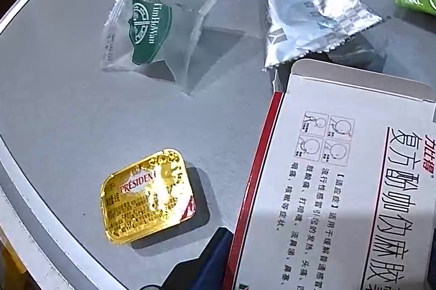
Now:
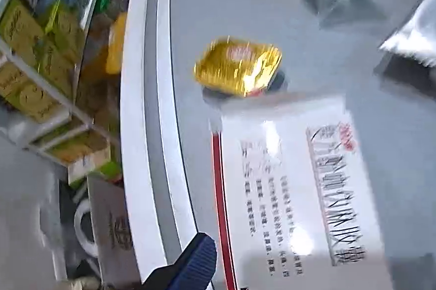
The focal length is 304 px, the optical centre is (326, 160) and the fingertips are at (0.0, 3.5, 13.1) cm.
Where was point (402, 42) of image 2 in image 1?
[283, 47]
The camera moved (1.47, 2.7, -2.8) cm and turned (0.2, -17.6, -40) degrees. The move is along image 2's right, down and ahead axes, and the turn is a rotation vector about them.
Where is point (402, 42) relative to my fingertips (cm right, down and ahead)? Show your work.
Match in image 1: (283, 47)
Lens distortion: significant, but it mostly cancels in the depth
Without the rotation = (283, 47) rotated by (-0.2, 17.6, 40) degrees = (456, 74)
Disparity in x = 456 - 402 = 54 px
Pixels from centre = 456 - 326 = 130 px
Depth = (focal length × move right - pixels from centre × move ahead) / disparity = (304 × 1.47 - 130 × (-2.8)) / 54 = (446.88 - (-364)) / 54 = 810.88 / 54 = 15.0 cm
Right of the camera ≈ 4.0 cm
Down from the camera ≈ -6.3 cm
Offset = (right, down, depth) - fingertips = (4.0, -6.3, 15.0) - (0.0, 3.5, 13.1) = (4.0, -9.8, 1.9) cm
Is that point where the fingertips would close? no
